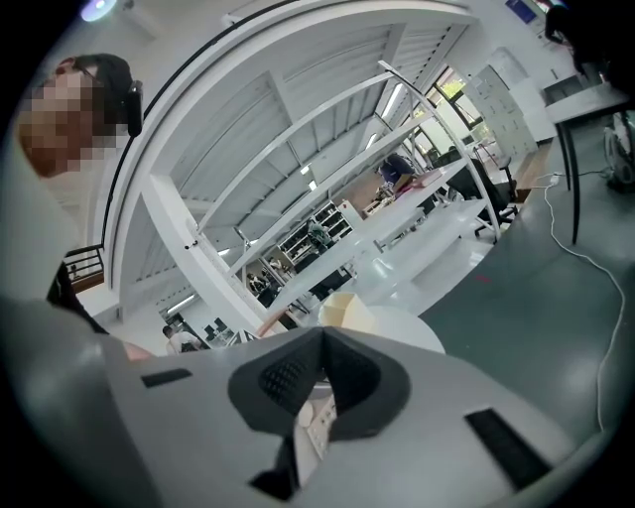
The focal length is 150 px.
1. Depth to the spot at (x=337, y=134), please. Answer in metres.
1.234 metres, roughly.
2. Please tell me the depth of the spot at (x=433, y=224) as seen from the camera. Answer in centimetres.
Estimated at 116.0 centimetres.
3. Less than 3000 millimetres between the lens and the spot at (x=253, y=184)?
yes
